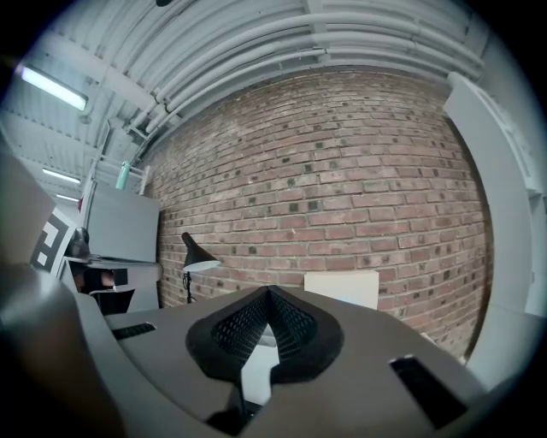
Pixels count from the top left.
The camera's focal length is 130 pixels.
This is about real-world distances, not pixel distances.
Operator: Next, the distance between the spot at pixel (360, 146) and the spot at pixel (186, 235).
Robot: About 0.930 m.
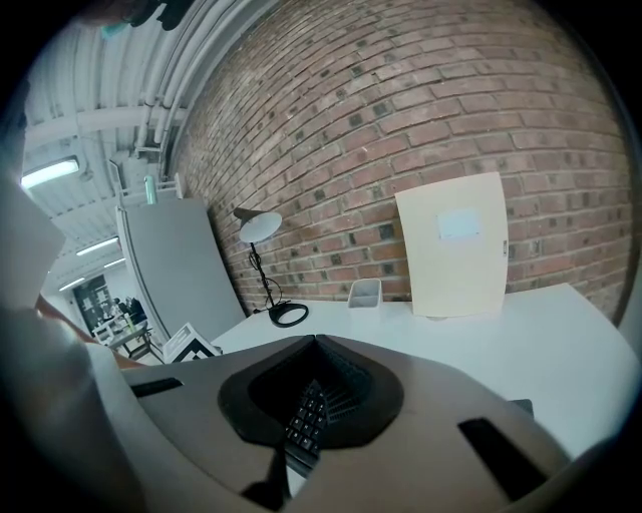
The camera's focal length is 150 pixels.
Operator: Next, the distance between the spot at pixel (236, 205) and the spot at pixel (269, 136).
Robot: About 0.408 m.
